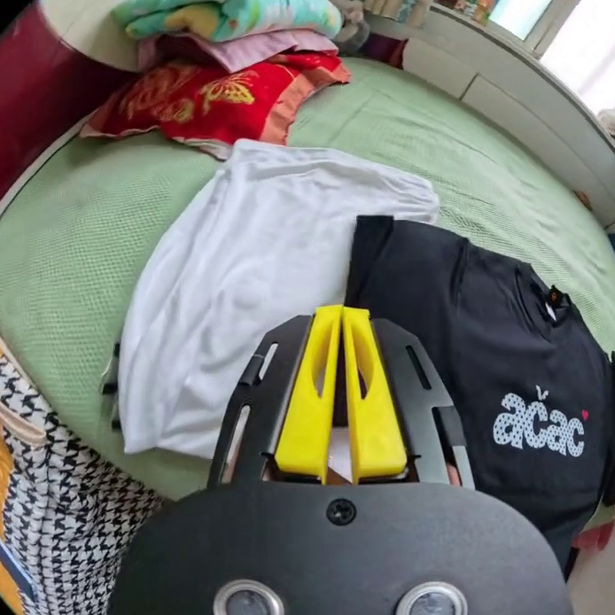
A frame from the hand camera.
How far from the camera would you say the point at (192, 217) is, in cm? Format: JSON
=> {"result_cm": 24.4}
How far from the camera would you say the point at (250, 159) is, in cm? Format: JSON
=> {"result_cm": 30.0}
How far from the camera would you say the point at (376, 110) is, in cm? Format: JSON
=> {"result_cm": 56.9}
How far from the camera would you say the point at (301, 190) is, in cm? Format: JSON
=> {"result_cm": 28.7}
